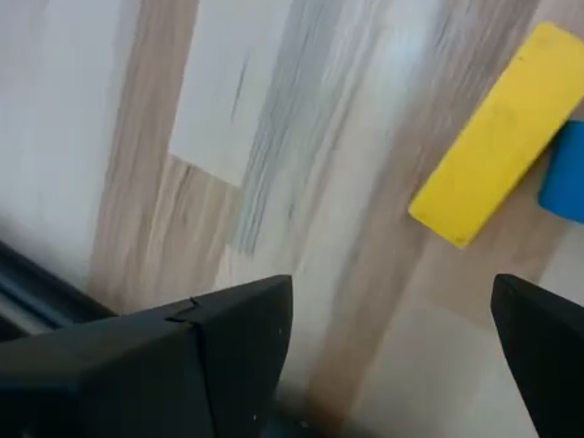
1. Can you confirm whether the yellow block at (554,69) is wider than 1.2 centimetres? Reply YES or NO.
YES.
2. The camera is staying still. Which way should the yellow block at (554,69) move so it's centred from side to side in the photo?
Left.
